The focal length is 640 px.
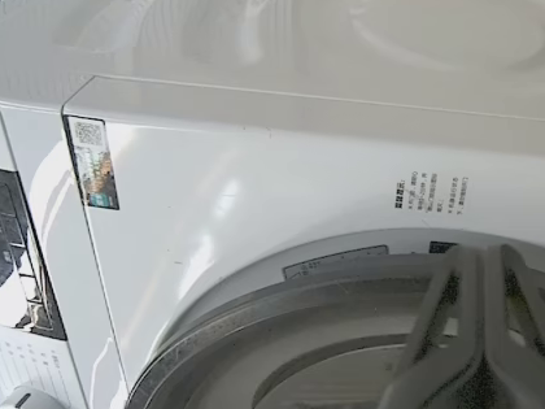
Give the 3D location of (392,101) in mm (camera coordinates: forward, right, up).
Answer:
(451, 82, 73)

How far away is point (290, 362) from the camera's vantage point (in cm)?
48.0

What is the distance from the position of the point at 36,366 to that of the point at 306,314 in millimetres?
257

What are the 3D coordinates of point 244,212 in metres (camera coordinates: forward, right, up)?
(0.442, -0.017, -0.006)

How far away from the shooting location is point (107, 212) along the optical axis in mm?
471

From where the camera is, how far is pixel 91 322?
1.745 ft

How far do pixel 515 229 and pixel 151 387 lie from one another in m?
0.272

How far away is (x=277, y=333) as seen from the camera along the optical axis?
450 millimetres

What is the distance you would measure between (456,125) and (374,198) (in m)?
0.076

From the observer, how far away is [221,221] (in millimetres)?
450

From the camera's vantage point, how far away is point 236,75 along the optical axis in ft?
1.589

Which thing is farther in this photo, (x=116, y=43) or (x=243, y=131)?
(x=116, y=43)

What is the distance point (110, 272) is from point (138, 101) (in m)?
0.127

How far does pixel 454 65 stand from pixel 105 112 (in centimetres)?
25.9

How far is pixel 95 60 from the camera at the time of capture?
50.5 cm

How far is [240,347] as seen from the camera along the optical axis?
0.459 meters

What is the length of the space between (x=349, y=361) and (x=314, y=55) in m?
0.239

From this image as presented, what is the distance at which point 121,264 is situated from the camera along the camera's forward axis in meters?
0.493

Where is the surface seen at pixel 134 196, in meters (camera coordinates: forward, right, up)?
(0.460, -0.087, 0.004)
